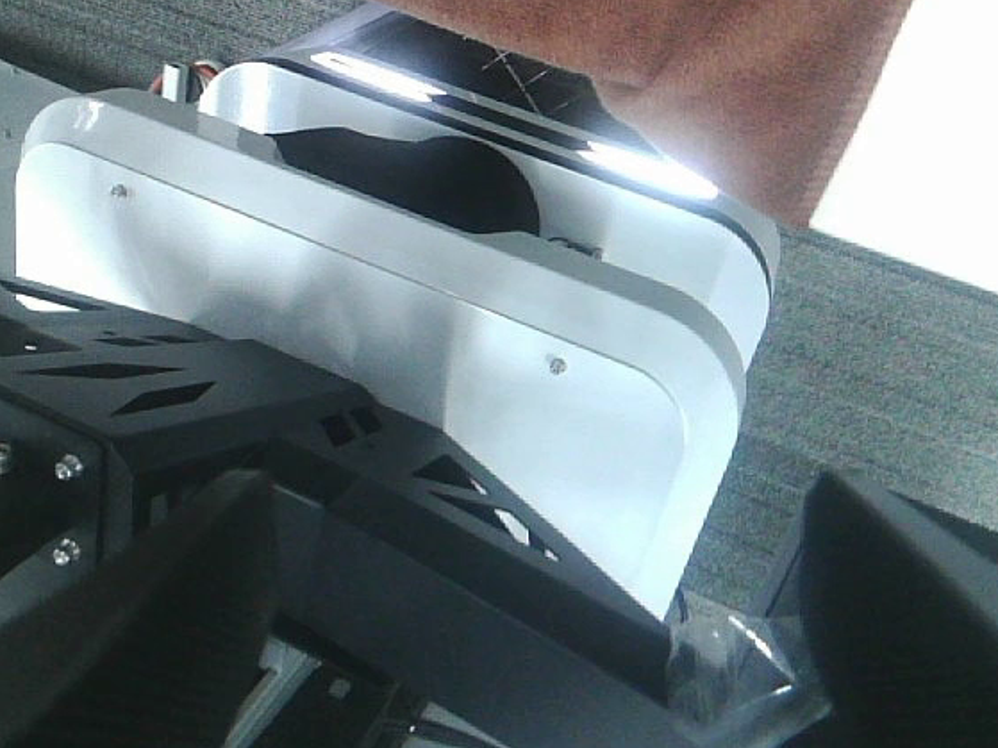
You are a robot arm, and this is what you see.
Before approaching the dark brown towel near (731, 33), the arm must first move 2.0in right and 2.2in up.
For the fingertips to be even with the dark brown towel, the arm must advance 5.2in.
